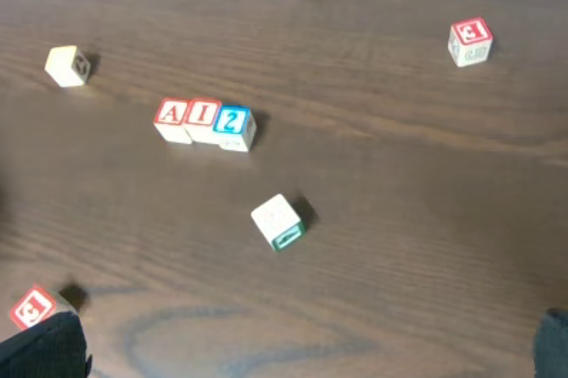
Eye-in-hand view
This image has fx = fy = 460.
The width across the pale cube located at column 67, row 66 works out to 4.9 centimeters.
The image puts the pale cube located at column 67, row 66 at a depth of 49.1 centimeters.
